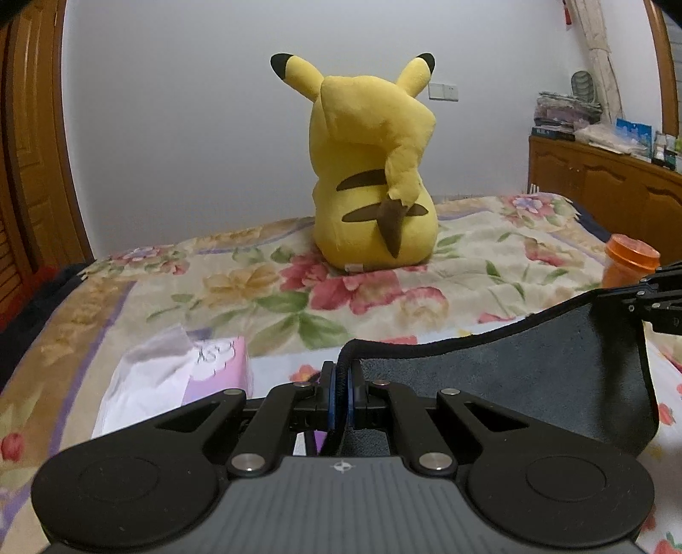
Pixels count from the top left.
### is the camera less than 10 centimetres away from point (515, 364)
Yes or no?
No

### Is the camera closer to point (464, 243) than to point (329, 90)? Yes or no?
No

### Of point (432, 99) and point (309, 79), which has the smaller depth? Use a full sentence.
In the depth comparison of point (432, 99) and point (309, 79), the closer one is point (309, 79).

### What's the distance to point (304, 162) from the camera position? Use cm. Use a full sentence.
Looking through the camera, point (304, 162) is about 139.1 centimetres away.

